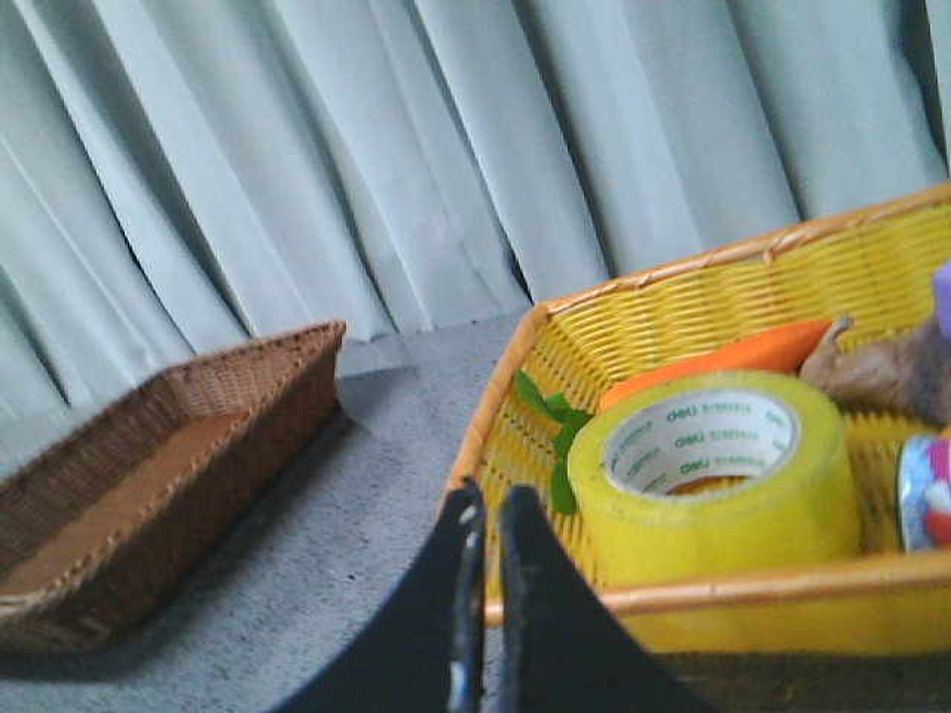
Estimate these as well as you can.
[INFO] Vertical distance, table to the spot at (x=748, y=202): 4.7 cm.
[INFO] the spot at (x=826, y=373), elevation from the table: 2.9 cm.
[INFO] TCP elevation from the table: 16.1 cm.
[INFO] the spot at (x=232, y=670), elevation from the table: 0.0 cm.
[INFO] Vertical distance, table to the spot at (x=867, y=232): 6.5 cm.
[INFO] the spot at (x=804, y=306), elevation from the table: 3.4 cm.
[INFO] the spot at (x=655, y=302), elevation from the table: 5.2 cm.
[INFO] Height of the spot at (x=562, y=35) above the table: 21.7 cm.
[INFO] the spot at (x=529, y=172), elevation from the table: 12.4 cm.
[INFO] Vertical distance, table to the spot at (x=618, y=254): 2.4 cm.
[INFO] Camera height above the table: 23.0 cm.
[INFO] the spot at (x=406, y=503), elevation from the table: 0.0 cm.
